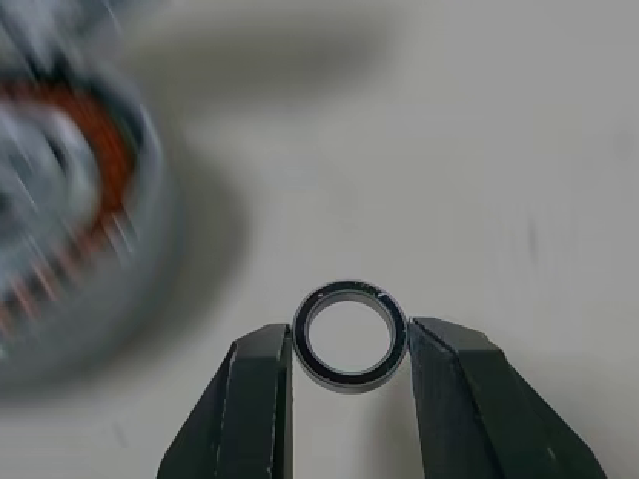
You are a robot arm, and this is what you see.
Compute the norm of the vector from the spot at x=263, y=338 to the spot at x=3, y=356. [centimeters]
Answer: 6.6
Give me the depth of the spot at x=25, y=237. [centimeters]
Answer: 13.5
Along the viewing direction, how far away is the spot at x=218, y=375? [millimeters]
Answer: 78
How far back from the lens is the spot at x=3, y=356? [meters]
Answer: 0.120
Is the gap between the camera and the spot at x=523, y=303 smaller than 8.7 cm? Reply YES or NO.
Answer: NO.
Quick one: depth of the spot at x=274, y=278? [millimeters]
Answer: 151
